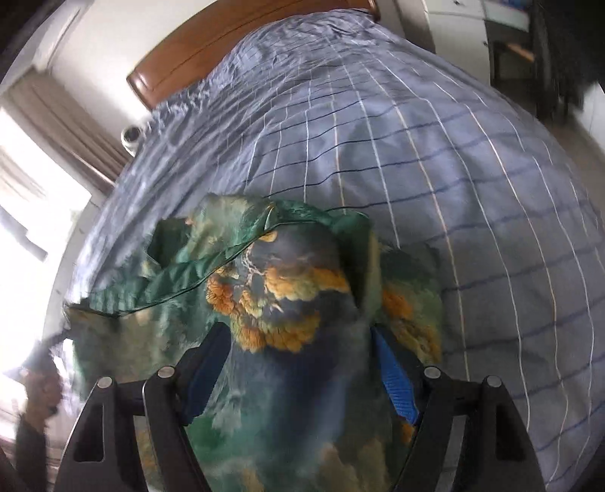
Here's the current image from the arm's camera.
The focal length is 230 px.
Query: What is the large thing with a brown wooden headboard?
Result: A bed
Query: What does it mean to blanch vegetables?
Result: Boil briefly, then cool in ice water
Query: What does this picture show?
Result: A gripper's two black fingers reach toward a green fabric item with an orange floral print, lying on a bed with a grey-blue checked cover.
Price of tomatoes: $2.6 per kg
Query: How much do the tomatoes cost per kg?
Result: $2.6
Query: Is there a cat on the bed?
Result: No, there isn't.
Query: For this image, determine the depth of the garment @ <287, 295>. Report lengths in cm. Leave out the unit.
Result: 11.1
Query: If I'm looking through this camera, how far away is pixel <451, 165>? Report lengths in cm. Leave out the unit.
Result: 19.5
